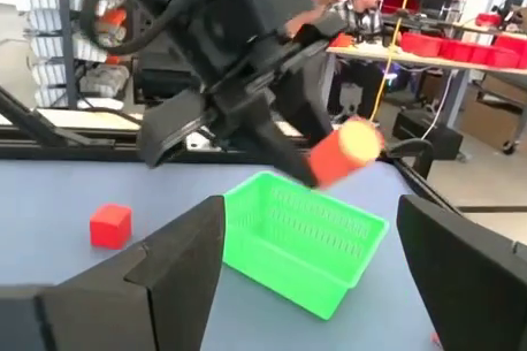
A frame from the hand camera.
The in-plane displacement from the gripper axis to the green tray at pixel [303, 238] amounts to 0.7 in right and 7.2 in down.
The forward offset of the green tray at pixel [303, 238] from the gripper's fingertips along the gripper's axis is 9.7 in.
